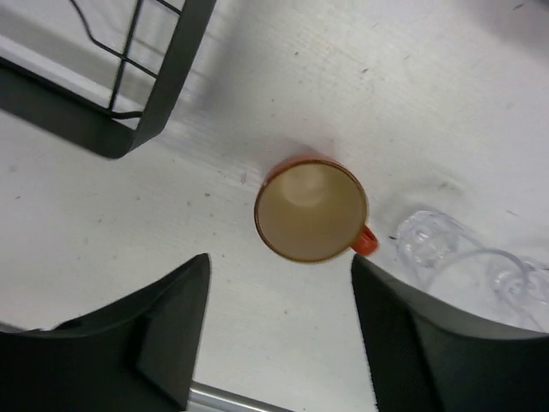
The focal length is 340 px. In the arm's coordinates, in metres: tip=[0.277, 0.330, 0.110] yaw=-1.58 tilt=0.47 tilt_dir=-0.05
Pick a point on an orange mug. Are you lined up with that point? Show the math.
Orange mug: at (311, 202)
Going straight down, the gripper lands at: (276, 187)
Gap right in the image ≈ 0.025 m
Gap up in the image ≈ -0.013 m
Image right, in the arm's axes = (cos(yaw), sin(yaw)) = (cos(-1.58), sin(-1.58)) = (-0.009, -1.000)
Image up, in the arm's axes = (-sin(yaw), cos(yaw)) = (1.000, -0.009)
Move = gap right * image right + gap up * image up = 0.025 * (-0.009, -1.000) + (-0.013) * (1.000, -0.009) = (-0.013, -0.025) m
New position = tip + move = (0.277, 0.330) + (-0.013, -0.025) = (0.264, 0.305) m
Length of the move = sqrt((-0.013)^2 + (-0.025)^2) = 0.028 m
Lined up (within 0.02 m)? 0.028 >= 0.02, so no
